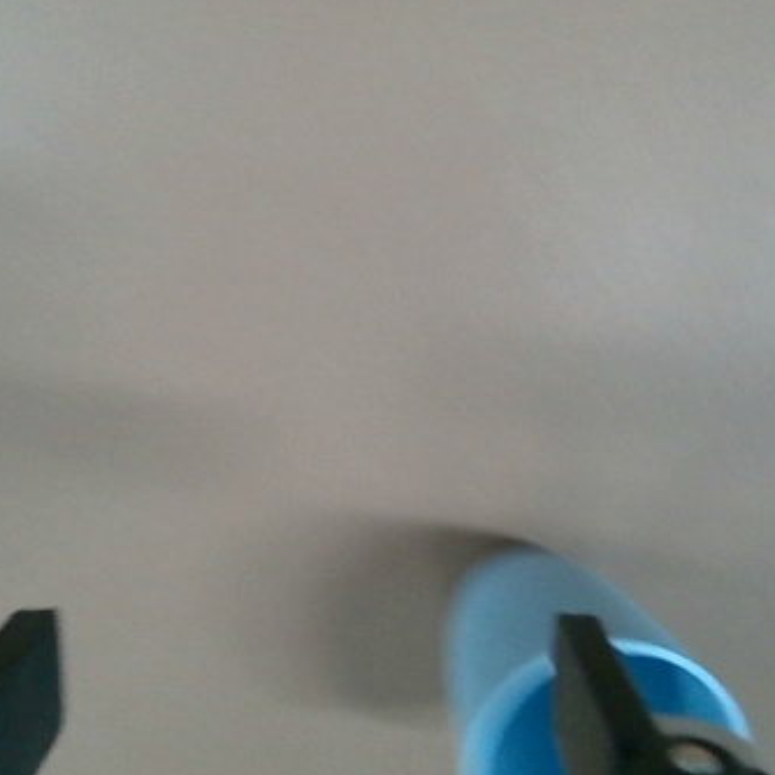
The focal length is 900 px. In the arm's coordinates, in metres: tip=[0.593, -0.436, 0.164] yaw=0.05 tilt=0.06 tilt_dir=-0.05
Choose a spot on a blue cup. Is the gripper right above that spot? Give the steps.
Blue cup: at (511, 599)
Spot straight below the gripper: (308, 466)
Gap right in the image ≈ 0.062 m
Gap up in the image ≈ -0.032 m
Image right, in the arm's axes = (cos(yaw), sin(yaw)) = (cos(0.05), sin(0.05)) = (0.999, 0.050)
Image up, in the arm's axes = (-sin(yaw), cos(yaw)) = (-0.050, 0.999)
Move = gap right · image right + gap up · image up = 0.062 · (0.999, 0.050) + (-0.032) · (-0.050, 0.999) = (0.064, -0.029) m
New position = tip + move = (0.593, -0.436) + (0.064, -0.029) = (0.657, -0.465) m
Length of the move = √(0.064² + (-0.029)²) = 0.070 m
Lined up (within 0.02 m)? 0.070 ≥ 0.02, so no
